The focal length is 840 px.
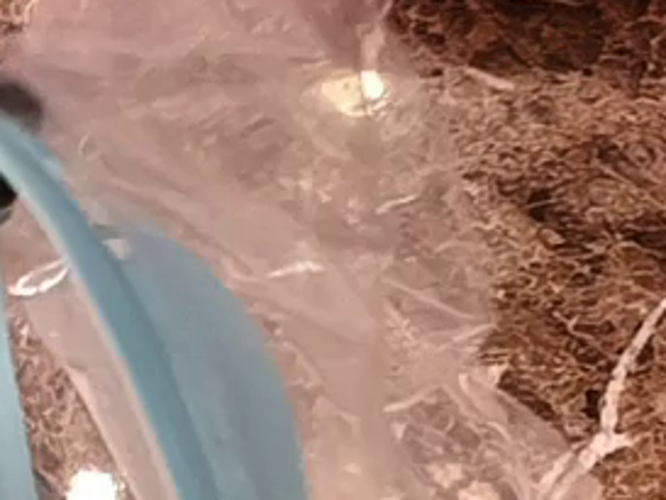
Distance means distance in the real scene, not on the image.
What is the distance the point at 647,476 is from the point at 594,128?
0.345 ft

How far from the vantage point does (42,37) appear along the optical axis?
0.31 meters

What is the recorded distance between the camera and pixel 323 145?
0.896 feet

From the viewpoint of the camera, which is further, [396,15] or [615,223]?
[396,15]

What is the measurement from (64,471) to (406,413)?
13.0cm

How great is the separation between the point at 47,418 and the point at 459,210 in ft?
0.55

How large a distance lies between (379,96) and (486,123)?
3.6 cm

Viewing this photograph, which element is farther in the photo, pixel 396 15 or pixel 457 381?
pixel 396 15

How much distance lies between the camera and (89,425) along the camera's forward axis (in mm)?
286

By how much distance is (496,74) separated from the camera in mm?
258

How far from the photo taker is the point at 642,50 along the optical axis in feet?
0.80

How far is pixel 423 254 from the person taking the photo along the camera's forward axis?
0.26 meters

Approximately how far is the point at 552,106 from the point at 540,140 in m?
0.01

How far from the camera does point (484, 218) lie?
0.25 meters

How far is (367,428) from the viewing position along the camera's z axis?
0.25m

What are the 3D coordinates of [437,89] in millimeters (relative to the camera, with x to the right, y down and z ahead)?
(33, -52, 264)

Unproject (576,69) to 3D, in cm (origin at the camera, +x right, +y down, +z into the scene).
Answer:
(7.6, -5.7, 25.1)

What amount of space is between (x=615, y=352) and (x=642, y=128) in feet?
0.22

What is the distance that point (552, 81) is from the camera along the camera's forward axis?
0.828 ft

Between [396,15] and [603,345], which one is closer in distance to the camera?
[603,345]

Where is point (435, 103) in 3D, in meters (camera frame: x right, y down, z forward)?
(0.033, -0.047, 0.263)
